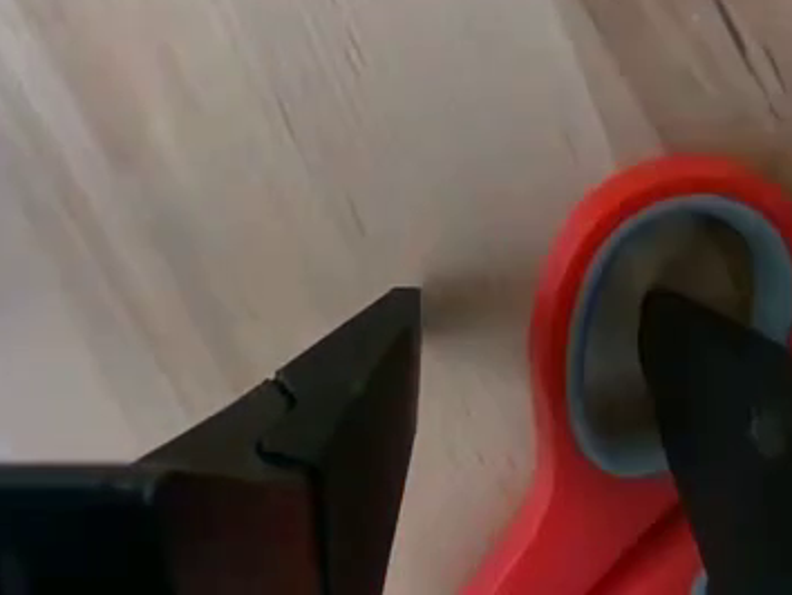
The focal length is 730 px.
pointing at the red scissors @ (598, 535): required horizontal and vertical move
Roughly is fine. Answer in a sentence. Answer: Lining the jaws up with the red scissors @ (598, 535) requires a translation of 1 centimetre right and 3 centimetres down.
